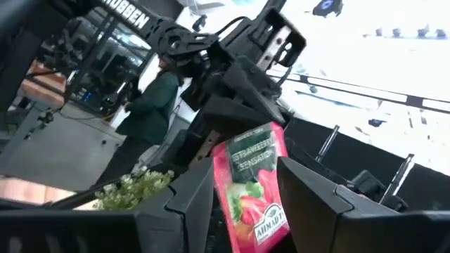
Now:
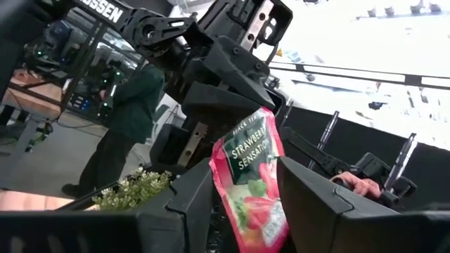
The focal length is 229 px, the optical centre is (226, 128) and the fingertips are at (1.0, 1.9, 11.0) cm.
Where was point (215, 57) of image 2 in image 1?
[234, 75]
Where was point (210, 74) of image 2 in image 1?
[228, 88]
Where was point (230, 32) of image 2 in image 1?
[249, 52]
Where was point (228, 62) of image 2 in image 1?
[246, 80]
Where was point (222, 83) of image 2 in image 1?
[238, 98]
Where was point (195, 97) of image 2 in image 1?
[213, 108]
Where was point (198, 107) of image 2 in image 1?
[214, 116]
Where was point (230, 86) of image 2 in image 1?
[245, 101]
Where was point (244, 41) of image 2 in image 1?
[260, 61]
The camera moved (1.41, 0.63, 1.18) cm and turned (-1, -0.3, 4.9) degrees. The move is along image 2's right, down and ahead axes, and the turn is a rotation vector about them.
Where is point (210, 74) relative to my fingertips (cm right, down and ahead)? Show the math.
Same point in image 1: (228, 88)
Lens distortion: small
Without the rotation = (228, 88) rotated by (1, 0.3, -4.9) degrees = (226, 84)
Shift in x = 226 − 210 = 16 px
Pixels from centre = 226 − 226 = 0 px
Depth = (focal length × move right − pixels from centre × move ahead) / shift = (229 × 1.41 − 0 × 1.18) / 16 = (322.89 − 0) / 16 = 322.89 / 16 = 20.2 cm
Right of the camera = (x − centre x) × depth / focal length = (210 − 226) × 20.2 / 229 = -1.4 cm
Down from the camera = (y − centre y) × depth / focal length = (74 − 128) × 20.2 / 229 = -4.8 cm
Offset = (right, down, depth) − fingertips = (-1.4, -4.8, 20.2) − (1.0, 1.9, 11.0) = (-2.4, -6.7, 9.2) cm
If I closed now, would that point be between the fingertips? no
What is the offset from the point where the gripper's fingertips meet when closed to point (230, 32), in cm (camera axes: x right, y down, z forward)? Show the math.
Same point in image 1: (249, 52)
Lens distortion: small
Without the rotation = (249, 52) rotated by (1, 0.3, -4.9) degrees = (244, 46)
Shift in x = 244 − 230 = 14 px
Pixels from centre = 244 − 226 = 18 px
Depth = (focal length × move right − pixels from centre × move ahead) / shift = (229 × 1.41 − 18 × 1.18) / 14 = (322.89 − 21.24) / 14 = 301.65 / 14 = 21.5 cm
Right of the camera = (x − centre x) × depth / focal length = (230 − 226) × 21.5 / 229 = 0.4 cm
Down from the camera = (y − centre y) × depth / focal length = (32 − 128) × 21.5 / 229 = -9.0 cm
Offset = (right, down, depth) − fingertips = (0.4, -9.0, 21.5) − (1.0, 1.9, 11.0) = (-0.6, -10.9, 10.5) cm
If I closed now, would that point be between the fingertips? no
